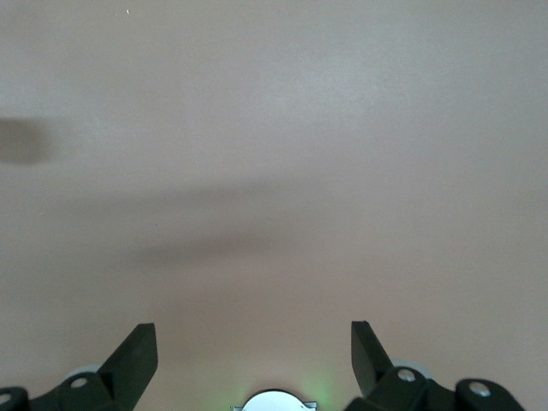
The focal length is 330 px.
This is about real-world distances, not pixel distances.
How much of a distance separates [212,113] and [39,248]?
434 millimetres

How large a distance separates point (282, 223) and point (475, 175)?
36.0 cm

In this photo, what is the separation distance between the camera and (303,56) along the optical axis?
55.6 cm

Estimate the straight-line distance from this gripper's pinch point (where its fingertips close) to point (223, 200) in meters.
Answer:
0.465

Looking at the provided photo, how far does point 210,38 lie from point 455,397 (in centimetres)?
59.1

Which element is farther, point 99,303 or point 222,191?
point 99,303

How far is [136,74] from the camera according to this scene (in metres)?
0.568

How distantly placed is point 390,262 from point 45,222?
2.185 feet

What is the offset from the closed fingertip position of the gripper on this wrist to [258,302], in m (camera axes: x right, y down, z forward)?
(-0.025, 0.131, 0.497)

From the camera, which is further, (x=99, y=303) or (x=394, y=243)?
(x=99, y=303)

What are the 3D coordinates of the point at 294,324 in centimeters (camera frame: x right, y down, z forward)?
(3.6, 23.9, 67.0)

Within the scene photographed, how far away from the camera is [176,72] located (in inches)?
22.27

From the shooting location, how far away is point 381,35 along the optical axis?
54.6cm

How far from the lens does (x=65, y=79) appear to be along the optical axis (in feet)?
1.875

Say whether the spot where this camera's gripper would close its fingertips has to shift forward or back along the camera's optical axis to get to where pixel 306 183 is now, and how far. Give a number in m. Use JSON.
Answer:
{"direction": "forward", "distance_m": 0.441}

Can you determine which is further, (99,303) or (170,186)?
(99,303)

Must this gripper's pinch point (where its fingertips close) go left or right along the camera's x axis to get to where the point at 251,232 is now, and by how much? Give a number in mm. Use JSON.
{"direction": "left", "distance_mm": 36}

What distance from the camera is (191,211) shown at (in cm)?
62.1

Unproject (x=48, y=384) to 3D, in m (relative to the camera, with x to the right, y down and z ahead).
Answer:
(-0.496, 0.388, 0.715)

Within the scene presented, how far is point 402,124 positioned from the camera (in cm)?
57.7

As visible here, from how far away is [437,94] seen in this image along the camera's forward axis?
56.5cm

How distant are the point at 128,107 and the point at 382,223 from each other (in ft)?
1.651

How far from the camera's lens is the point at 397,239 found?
62.5cm

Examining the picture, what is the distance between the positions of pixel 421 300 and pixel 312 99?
44.1 cm

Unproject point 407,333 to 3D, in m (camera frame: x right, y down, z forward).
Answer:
(0.266, 0.257, 0.669)
